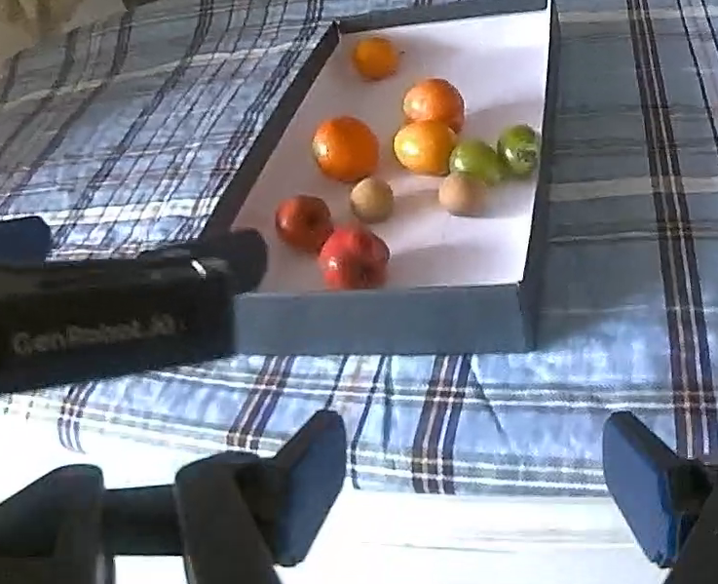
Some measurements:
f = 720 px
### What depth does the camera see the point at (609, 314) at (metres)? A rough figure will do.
0.31

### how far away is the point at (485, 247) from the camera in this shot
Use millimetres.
368

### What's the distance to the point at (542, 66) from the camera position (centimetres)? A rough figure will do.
48

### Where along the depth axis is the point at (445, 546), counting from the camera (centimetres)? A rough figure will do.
33

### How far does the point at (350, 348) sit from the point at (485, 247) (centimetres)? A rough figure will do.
9

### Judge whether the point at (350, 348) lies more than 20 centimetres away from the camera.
yes

